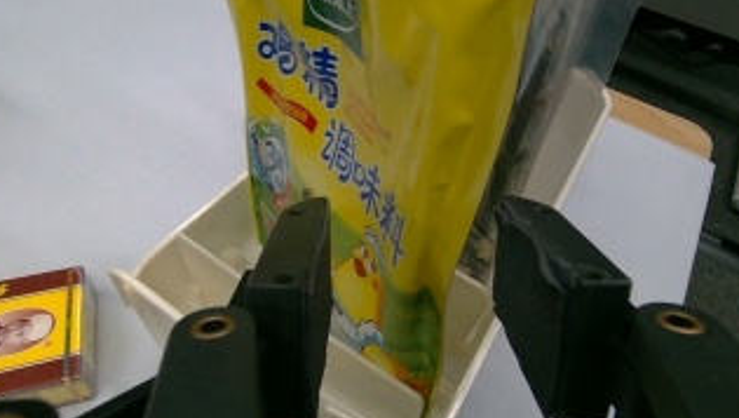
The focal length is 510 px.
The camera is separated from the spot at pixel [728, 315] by 44.2 inches.
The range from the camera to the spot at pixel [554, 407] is 3.1 inches.
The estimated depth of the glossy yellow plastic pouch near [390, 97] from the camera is 5.1 inches.
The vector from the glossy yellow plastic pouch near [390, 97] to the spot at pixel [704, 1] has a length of 68.6 inches.
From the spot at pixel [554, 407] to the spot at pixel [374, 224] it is 3.6 inches.
